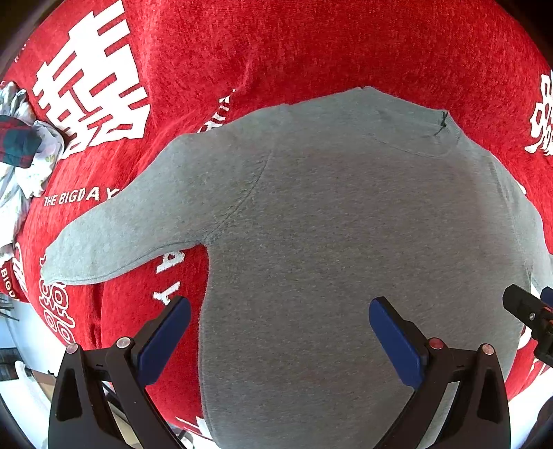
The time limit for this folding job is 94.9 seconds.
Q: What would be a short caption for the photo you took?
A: Grey long-sleeved top on a red patterned blanket
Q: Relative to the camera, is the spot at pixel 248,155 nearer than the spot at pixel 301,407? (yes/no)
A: no
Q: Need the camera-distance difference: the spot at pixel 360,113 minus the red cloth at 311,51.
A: 4.0 cm
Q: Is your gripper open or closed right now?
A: My gripper is open.
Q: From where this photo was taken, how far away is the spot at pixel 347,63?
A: 16.8 cm
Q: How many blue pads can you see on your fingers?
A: I can see two blue pads.
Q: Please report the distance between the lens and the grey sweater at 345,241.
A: 17.0 cm
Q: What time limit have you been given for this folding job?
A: The time limit is 94.9 seconds.
